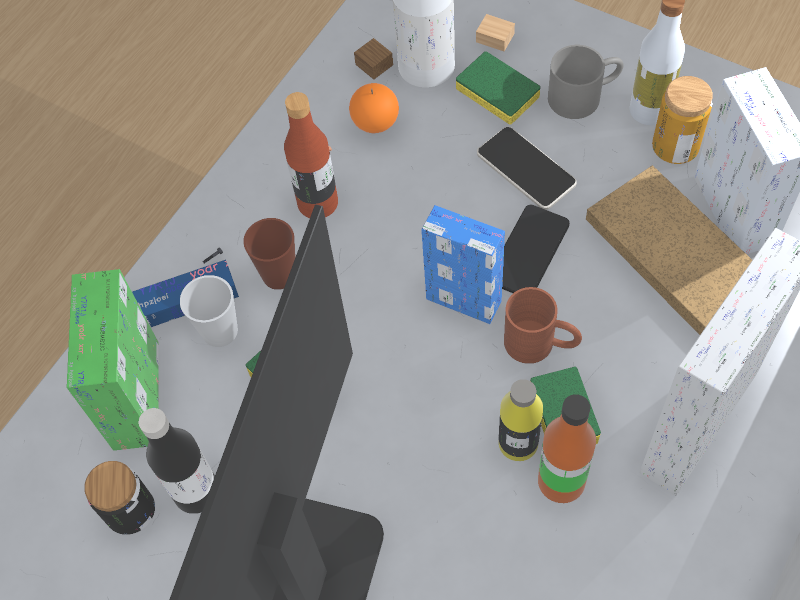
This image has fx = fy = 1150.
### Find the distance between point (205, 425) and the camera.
I'd say 1.51 meters.

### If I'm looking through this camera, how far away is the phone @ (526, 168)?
I'd say 1.67 meters.

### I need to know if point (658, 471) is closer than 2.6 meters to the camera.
Yes.

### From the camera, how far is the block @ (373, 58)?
1.76 meters from the camera.

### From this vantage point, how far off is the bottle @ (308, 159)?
The camera is 1.53 meters from the bottle @ (308, 159).

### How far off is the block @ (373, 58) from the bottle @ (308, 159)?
I'd say 0.30 meters.

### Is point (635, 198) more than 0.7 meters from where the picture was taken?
Yes.

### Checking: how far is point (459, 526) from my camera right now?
Maybe 1.42 meters.

